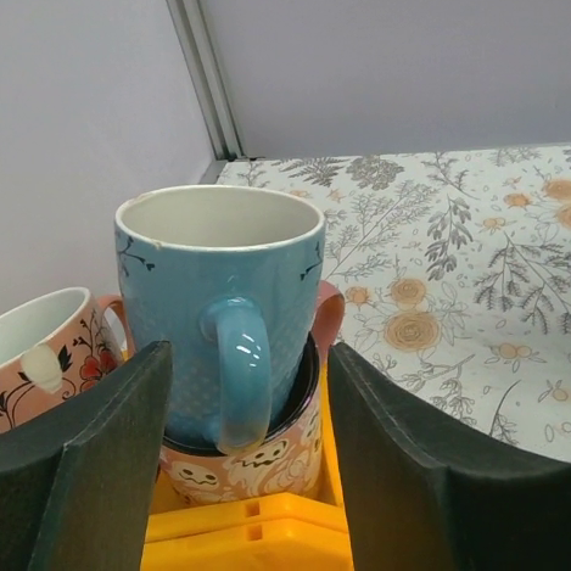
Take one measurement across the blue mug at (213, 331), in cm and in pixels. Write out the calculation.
Real span ≈ 11.4 cm
Endpoints: (206, 446), (222, 187)
Apparent span = √((222 - 206)² + (446 - 187)²) = 259 px
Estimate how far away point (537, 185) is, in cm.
47.2
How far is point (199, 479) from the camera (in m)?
0.225
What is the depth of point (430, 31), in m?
0.533
